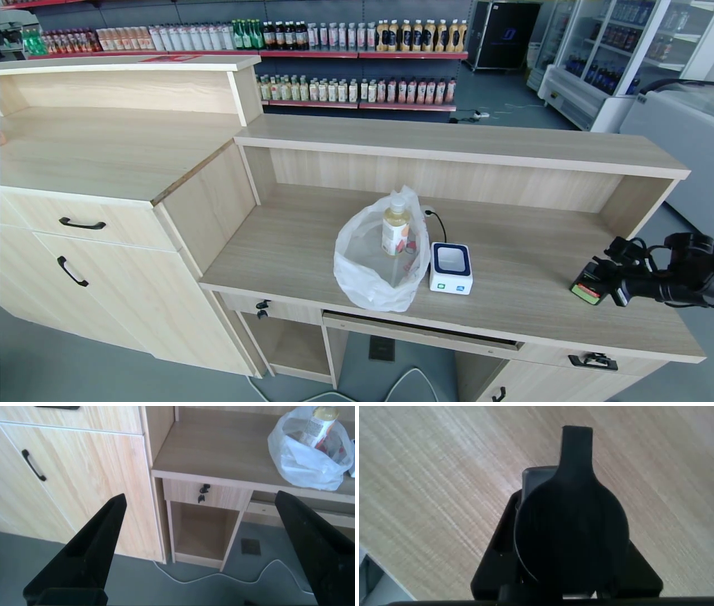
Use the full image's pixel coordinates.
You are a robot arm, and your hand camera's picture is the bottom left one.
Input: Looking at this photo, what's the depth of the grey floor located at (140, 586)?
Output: approx. 39.4 in
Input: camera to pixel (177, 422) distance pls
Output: approx. 29.8 in
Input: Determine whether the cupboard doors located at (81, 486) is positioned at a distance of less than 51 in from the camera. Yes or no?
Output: yes
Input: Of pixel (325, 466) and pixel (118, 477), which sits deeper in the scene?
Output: pixel (118, 477)
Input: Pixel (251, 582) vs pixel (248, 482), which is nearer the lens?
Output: pixel (248, 482)
